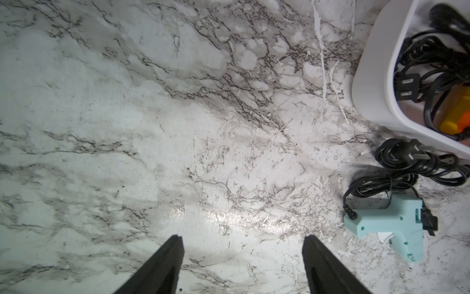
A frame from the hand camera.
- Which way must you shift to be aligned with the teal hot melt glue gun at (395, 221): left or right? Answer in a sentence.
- With the gripper as reference, the teal hot melt glue gun at (395, 221) sits to the right.
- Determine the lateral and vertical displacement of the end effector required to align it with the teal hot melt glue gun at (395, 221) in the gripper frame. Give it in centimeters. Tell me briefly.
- You'd move 21cm to the right and 9cm down.
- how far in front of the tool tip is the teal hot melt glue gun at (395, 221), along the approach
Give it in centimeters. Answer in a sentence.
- Depth-wise, along the approach, the teal hot melt glue gun at (395, 221) lies in front of the fingers by 9cm.
